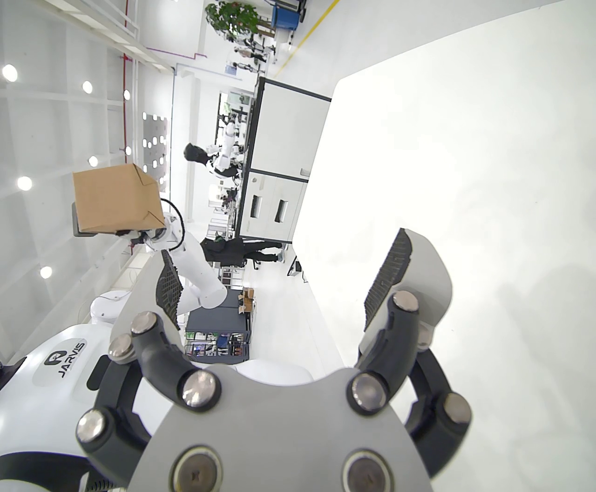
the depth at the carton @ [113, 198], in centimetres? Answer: 28.2 cm, roughly.
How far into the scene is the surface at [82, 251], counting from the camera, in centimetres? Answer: 506.0 cm from the camera.
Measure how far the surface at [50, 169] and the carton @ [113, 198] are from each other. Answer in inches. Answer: Straight line: 232.1 in.
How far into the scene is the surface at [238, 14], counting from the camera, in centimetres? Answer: Roughly 402.5 cm from the viewpoint.
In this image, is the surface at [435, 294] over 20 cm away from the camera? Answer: nope
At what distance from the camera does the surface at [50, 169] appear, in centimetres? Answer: The depth is 398.7 cm.
